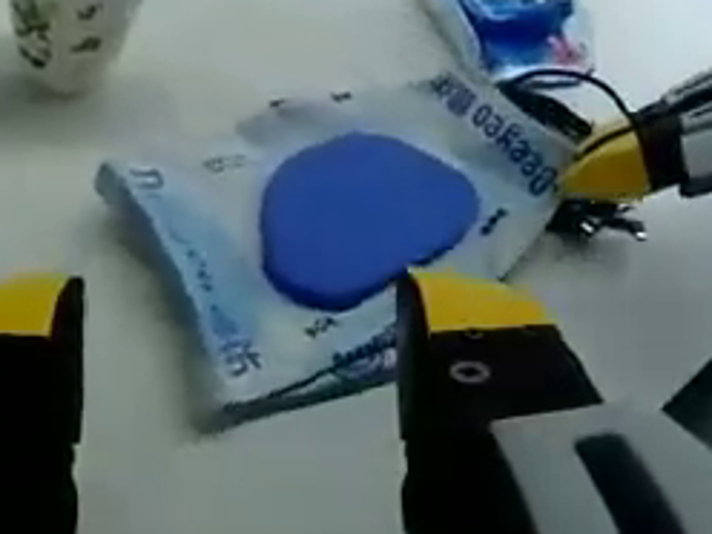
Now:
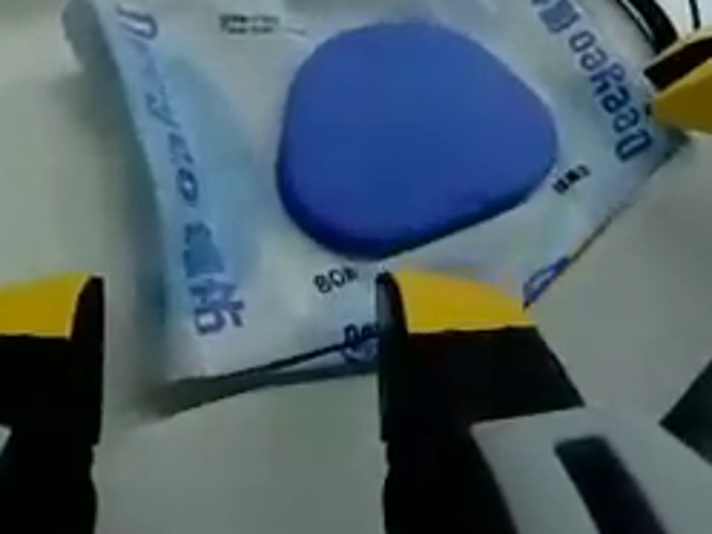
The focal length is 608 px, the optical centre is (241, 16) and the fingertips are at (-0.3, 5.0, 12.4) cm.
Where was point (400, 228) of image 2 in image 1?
[358, 284]
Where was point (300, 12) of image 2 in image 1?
[271, 142]
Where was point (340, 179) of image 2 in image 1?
[310, 255]
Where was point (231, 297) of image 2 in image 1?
[248, 350]
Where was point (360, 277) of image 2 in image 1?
[337, 321]
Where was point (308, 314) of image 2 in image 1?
[306, 353]
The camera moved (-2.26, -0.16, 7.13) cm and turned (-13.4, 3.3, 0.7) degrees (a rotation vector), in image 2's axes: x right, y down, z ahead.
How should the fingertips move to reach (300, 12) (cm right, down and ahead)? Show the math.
In image 1: (271, 142)
Lens distortion: small
With the camera's turn undone = (271, 142) rotated by (13.4, -3.3, -0.7) degrees = (236, -2)
Parallax in x = 236 - 300 = -64 px
Pixels from centre = 236 - 241 = -5 px
Depth = (focal length * move right - pixels from centre * move ahead) / parallax = (608 * (-2.26) - (-5) * 7.13) / (-64) = (-1374.08 - (-35.65)) / (-64) = -1338.43 / (-64) = 20.9 cm
Right of the camera = (x - centre x) * depth / focal length = (300 - 241) * 20.9 / 608 = 2.0 cm
Down from the camera = (y - centre y) * depth / focal length = (12 - 16) * 20.9 / 608 = -0.1 cm
From the fingertips = (right, down, depth) - fingertips = (2.0, -0.1, 20.9) - (-0.3, 5.0, 12.4) = (2.3, -5.1, 8.5) cm
Between the fingers? no
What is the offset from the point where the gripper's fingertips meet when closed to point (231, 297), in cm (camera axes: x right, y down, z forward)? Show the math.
In image 1: (248, 350)
Lens distortion: too large to triangulate
Depth ~ 13.4 cm
Right of the camera ~ -0.2 cm
Down from the camera ~ 6.7 cm
From the fingertips = (right, down, depth) - fingertips = (-0.2, 6.7, 13.4) - (-0.3, 5.0, 12.4) = (0.1, 1.7, 1.0) cm
Between the fingers? maybe
